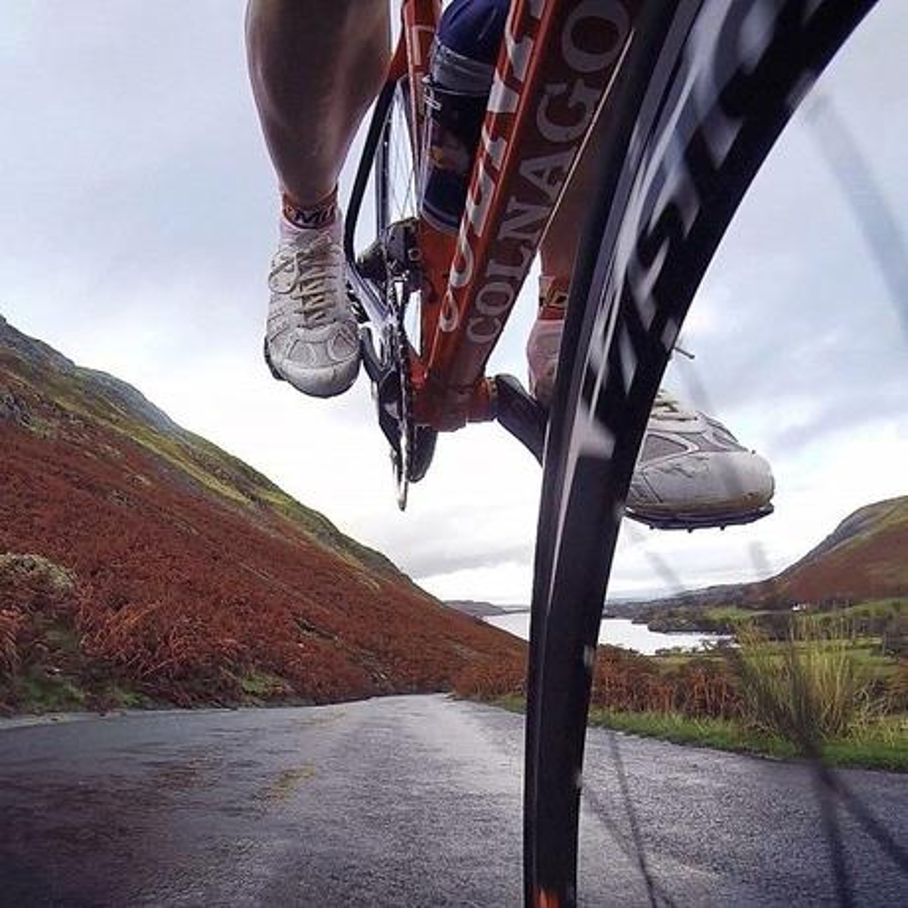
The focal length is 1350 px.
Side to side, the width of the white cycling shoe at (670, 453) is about ten centimetres.
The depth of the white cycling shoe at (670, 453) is one hundred nineteen centimetres.
